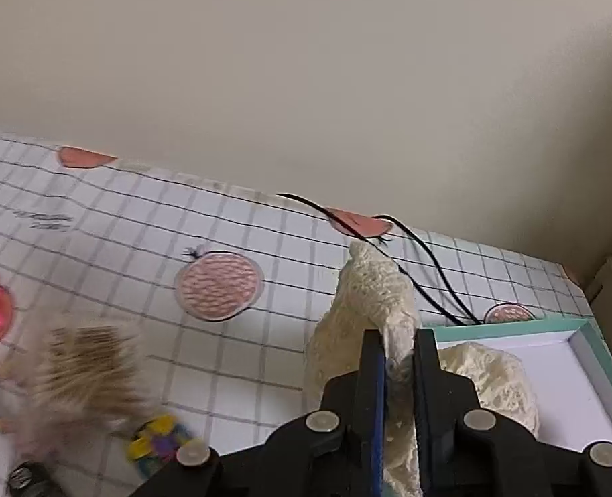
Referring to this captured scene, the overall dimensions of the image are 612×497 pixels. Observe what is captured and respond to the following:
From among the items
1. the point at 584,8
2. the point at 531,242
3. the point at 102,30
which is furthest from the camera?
the point at 531,242

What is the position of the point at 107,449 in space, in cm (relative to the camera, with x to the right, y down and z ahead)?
(-11.9, 11.2, 19.6)

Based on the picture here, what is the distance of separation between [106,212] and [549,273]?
0.453 m

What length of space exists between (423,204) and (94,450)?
0.388 metres

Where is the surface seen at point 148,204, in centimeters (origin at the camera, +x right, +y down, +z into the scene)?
(-14.2, -3.7, 34.8)

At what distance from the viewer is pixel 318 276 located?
1.083 ft

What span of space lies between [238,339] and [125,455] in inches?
4.38

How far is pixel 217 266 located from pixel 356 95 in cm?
20.0

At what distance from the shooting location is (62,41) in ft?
1.110

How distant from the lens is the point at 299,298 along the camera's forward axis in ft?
1.021

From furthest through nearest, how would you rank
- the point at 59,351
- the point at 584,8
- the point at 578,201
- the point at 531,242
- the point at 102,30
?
the point at 531,242 > the point at 578,201 > the point at 102,30 > the point at 584,8 > the point at 59,351

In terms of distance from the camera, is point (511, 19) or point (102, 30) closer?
point (511, 19)

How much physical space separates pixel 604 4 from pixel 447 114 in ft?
0.657

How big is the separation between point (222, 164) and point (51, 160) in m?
0.186

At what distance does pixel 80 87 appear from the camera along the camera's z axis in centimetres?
37.0

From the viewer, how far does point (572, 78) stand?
1.040 feet

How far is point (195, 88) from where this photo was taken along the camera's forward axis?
37.1 centimetres

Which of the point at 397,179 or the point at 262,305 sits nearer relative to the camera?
the point at 262,305

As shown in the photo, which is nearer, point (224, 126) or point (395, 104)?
point (395, 104)

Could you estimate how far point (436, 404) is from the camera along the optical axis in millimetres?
82

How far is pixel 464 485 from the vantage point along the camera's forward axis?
62 millimetres

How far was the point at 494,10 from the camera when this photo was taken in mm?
291

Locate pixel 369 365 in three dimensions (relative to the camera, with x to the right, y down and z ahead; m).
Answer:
(0.015, 0.029, 0.099)
